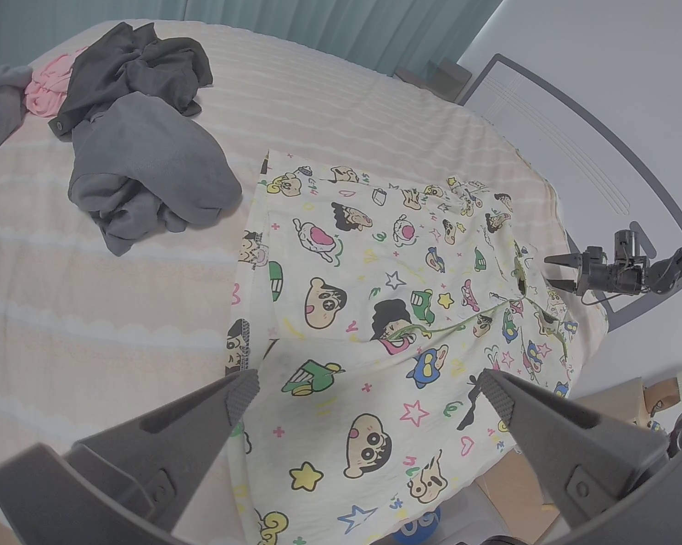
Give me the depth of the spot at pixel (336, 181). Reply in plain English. In this image, the depth of the spot at pixel (336, 181) is roughly 31.2 centimetres.
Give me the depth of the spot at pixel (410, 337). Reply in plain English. In this image, the depth of the spot at pixel (410, 337) is roughly 22.6 centimetres.
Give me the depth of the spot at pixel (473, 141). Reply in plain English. In this image, the depth of the spot at pixel (473, 141) is roughly 66.9 centimetres.
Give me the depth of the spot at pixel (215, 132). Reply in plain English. In this image, the depth of the spot at pixel (215, 132) is roughly 29.5 centimetres.
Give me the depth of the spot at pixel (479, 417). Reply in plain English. In this image, the depth of the spot at pixel (479, 417) is roughly 21.0 centimetres.
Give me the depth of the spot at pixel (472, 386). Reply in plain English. In this image, the depth of the spot at pixel (472, 386) is roughly 22.4 centimetres.
